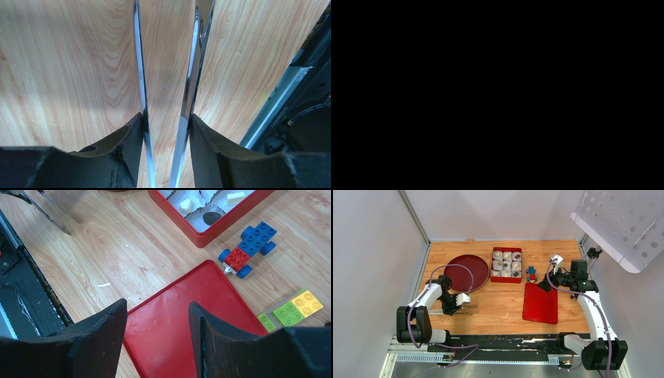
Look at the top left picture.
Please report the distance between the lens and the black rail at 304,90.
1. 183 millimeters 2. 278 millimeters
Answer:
1. 183 millimeters
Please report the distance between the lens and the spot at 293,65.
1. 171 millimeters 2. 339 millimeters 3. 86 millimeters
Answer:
1. 171 millimeters
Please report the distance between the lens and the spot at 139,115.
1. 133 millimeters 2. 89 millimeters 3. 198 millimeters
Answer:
1. 133 millimeters
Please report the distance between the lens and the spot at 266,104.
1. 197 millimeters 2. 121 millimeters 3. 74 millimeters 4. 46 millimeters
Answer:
1. 197 millimeters
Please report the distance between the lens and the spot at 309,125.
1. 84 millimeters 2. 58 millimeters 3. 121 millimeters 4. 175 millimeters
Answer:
4. 175 millimeters
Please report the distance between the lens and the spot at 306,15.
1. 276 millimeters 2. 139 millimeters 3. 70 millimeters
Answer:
2. 139 millimeters
